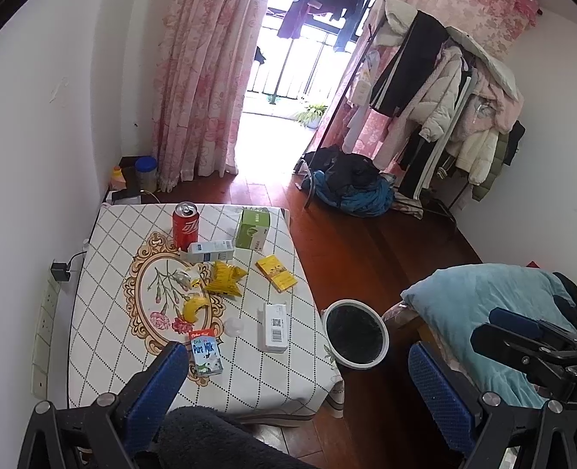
From the viewpoint of this photo, the milk carton at (207, 354) is 42.5 cm away.
The banana peel at (194, 309) appears at a camera distance of 49.0 cm.
Comparing how far the yellow wrapper at (224, 277) and the spot at (143, 147) are from the camera, the farther is the spot at (143, 147).
From the lens, the red can at (185, 230) is about 56.3 cm away.
Out of the white box at (275, 327) and the green box at (252, 230), the one further from the camera is the green box.
The desk at (94, 352) is at a depth of 36.8 cm.
